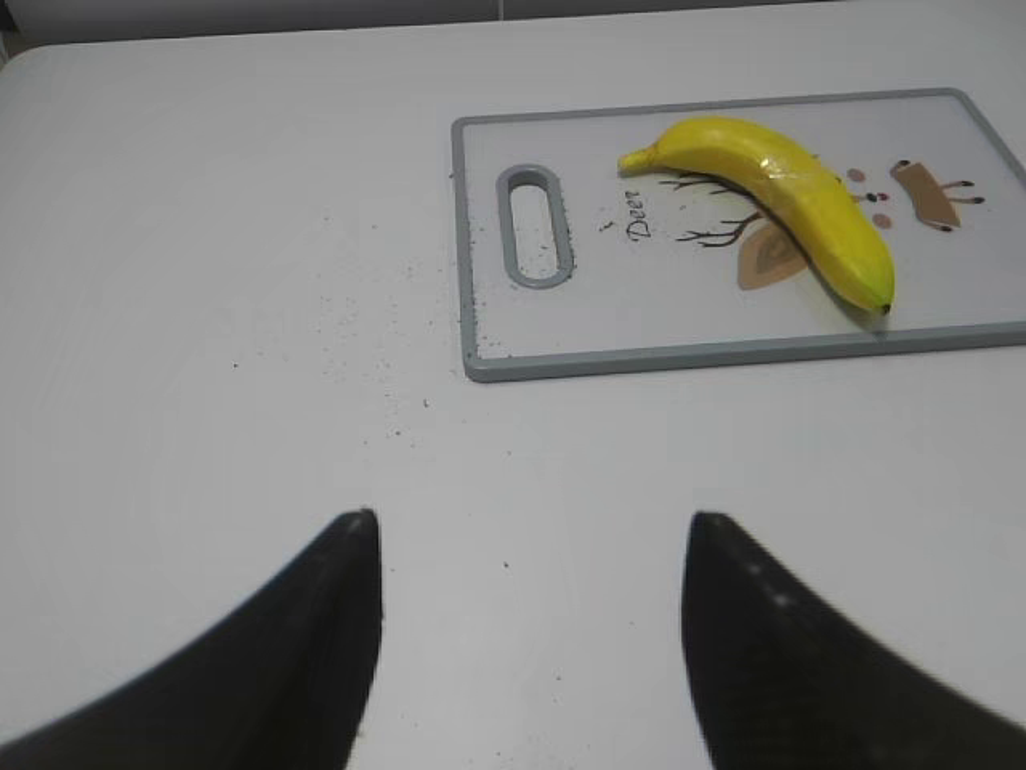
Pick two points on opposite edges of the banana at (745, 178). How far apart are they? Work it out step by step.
Real size ≈ 15.6 cm
Edges: (665, 133), (890, 260)
Apparent size = √((890 - 665)² + (260 - 133)²) = 258 px
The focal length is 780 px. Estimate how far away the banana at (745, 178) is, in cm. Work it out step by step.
Distance = focal length · real size / apparent size = 780 · 15.6 / 258 = 47.2 cm
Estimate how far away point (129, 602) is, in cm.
34.7
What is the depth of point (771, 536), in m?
0.354
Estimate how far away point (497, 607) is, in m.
0.338
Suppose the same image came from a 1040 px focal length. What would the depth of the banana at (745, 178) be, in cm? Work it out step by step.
Distance = focal length · real size / apparent size = 1040 · 15.6 / 258 = 62.9 cm
